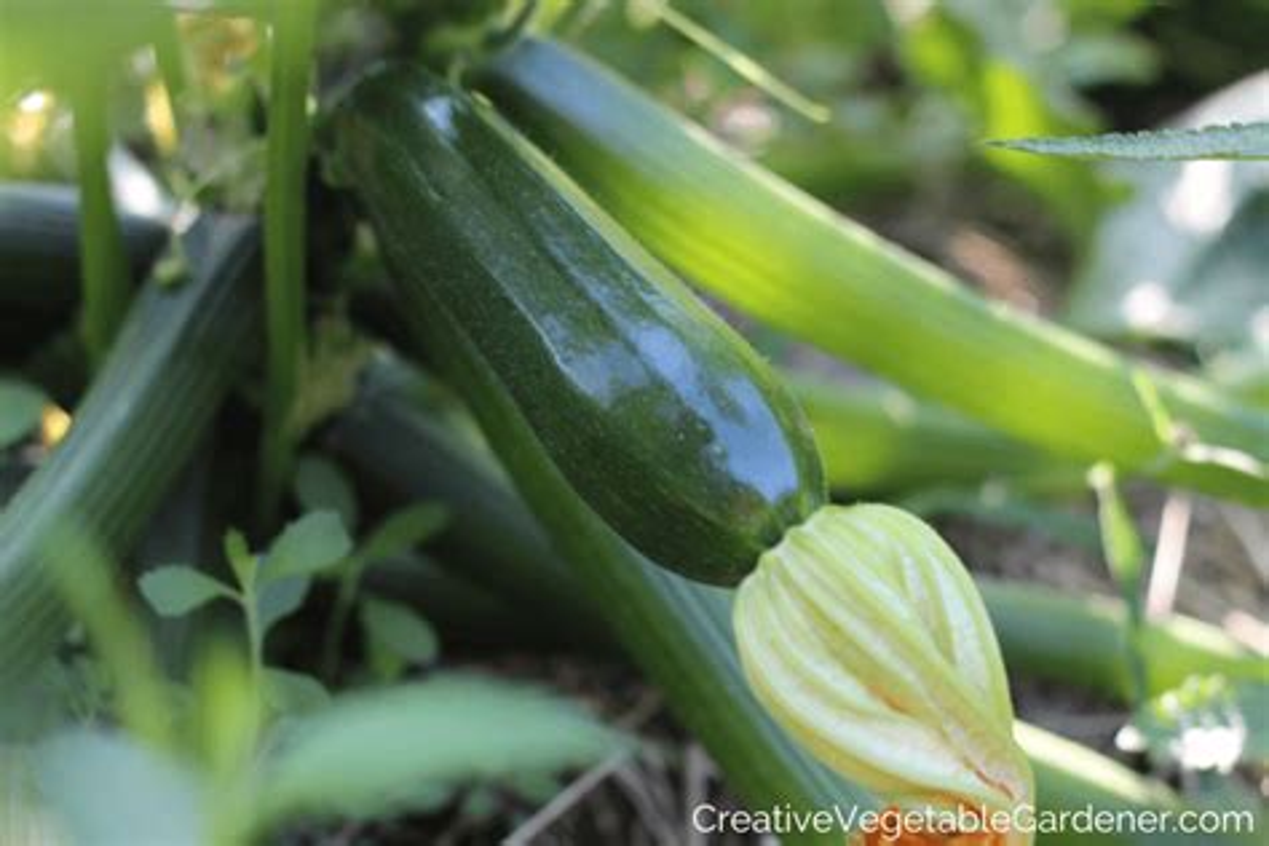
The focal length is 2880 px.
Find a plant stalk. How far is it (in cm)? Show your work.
Location: (97, 220)
Edges: (89, 76), (100, 365)
Span in the image = √((100 − 89)² + (365 − 76)²) = 289 px
Actual span ≈ 8.8 cm
Distance from the camera = focal length × actual span ÷ span in the image = 2880 × 8.8 ÷ 289 = 87.7 cm
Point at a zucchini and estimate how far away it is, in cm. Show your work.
Location: (673, 448)
Edges: (346, 100), (1010, 801)
Span in the image = √((1010 − 346)² + (801 − 100)²) = 966 px
Actual span ≈ 24.3 cm
Distance from the camera = focal length × actual span ÷ span in the image = 2880 × 24.3 ÷ 966 = 72.4 cm
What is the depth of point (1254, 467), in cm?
94.1
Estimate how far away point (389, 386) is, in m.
1.00
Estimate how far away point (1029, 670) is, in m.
1.02
